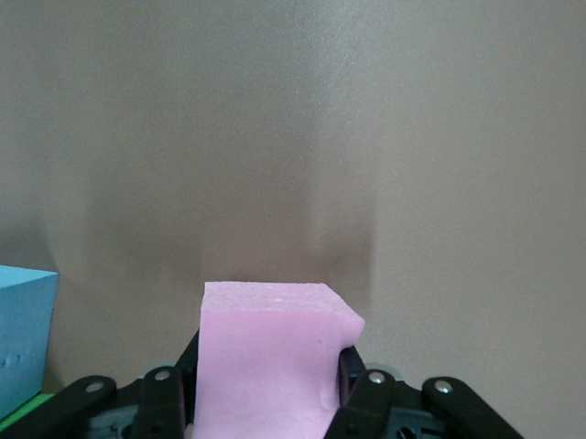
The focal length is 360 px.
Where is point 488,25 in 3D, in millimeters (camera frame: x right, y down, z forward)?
(101, -105, 185)

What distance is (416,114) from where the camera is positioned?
0.604ft

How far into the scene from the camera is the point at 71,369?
0.585 ft

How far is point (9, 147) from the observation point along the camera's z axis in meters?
0.175

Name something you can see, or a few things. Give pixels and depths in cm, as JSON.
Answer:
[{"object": "pink block", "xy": [270, 367], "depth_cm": 12.3}]

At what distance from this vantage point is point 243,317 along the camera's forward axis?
4.78 inches

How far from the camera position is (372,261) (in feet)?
0.604

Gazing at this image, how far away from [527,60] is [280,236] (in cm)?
16.0

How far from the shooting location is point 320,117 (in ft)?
0.597

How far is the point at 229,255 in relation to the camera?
0.181 m

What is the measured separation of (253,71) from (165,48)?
0.046m

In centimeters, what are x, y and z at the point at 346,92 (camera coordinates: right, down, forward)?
(2.6, -6.7, 18.2)

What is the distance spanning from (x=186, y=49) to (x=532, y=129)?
18.5cm

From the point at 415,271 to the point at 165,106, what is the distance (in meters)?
0.154

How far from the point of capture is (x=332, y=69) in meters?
0.182

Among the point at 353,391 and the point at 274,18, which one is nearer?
the point at 353,391

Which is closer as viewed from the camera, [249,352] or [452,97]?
[249,352]
